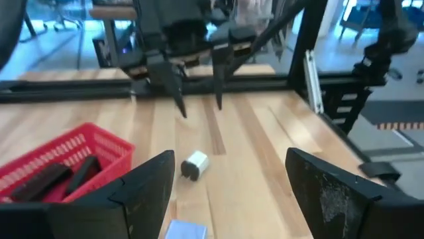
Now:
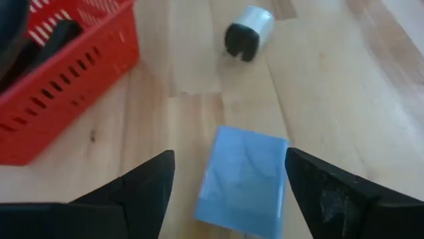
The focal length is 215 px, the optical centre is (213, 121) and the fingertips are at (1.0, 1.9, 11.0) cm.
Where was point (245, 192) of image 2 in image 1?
out of view
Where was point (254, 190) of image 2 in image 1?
out of view
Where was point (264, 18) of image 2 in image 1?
[203, 158]
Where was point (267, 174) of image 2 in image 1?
out of view
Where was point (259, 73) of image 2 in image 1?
[199, 188]
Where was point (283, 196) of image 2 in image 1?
out of view
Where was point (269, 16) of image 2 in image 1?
[206, 156]
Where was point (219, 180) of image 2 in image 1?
out of view
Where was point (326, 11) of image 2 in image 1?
[243, 151]
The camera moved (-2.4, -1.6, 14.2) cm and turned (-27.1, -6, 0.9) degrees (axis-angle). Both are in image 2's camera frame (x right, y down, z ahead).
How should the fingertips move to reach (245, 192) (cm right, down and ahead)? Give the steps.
Match in image 1: out of view, so can't triangulate
Depth ≈ 11.2 cm
Right of the camera = (x - centre x) * depth / focal length = (245 - 213) * 11.2 / 215 = 1.7 cm
Down from the camera = (y - centre y) * depth / focal length = (192 - 121) * 11.2 / 215 = 3.7 cm
Offset = (right, down, depth) - fingertips = (1.7, 3.7, 11.2) - (1.0, 1.9, 11.0) = (0.7, 1.8, 0.2) cm
Between the fingers? maybe
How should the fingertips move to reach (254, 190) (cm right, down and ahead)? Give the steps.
Match in image 1: out of view, so can't triangulate
Depth ≈ 11.3 cm
Right of the camera = (x - centre x) * depth / focal length = (254 - 213) * 11.3 / 215 = 2.2 cm
Down from the camera = (y - centre y) * depth / focal length = (190 - 121) * 11.3 / 215 = 3.6 cm
Offset = (right, down, depth) - fingertips = (2.2, 3.6, 11.3) - (1.0, 1.9, 11.0) = (1.2, 1.7, 0.3) cm
Between the fingers? maybe
